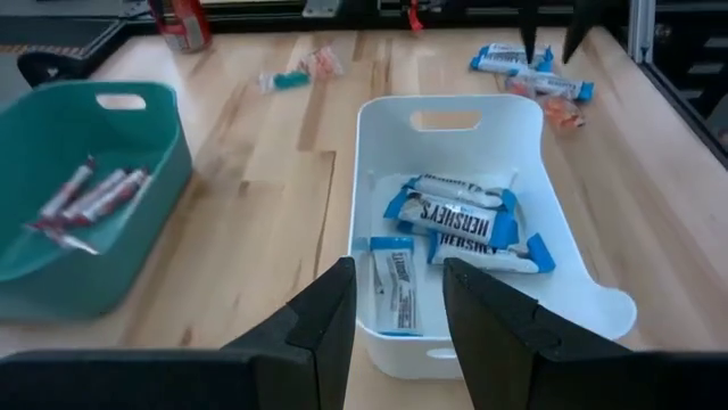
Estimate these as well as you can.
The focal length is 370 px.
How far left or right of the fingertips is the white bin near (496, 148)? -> Right by 0.099m.
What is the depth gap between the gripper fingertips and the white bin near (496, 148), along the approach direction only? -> Approximately 0.215m.
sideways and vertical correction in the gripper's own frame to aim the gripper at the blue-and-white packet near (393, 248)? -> Right by 0.009m; down by 0.068m.
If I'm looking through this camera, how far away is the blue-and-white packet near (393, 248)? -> Approximately 0.278m.
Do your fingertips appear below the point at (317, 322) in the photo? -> No.
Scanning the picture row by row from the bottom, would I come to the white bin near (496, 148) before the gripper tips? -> No.
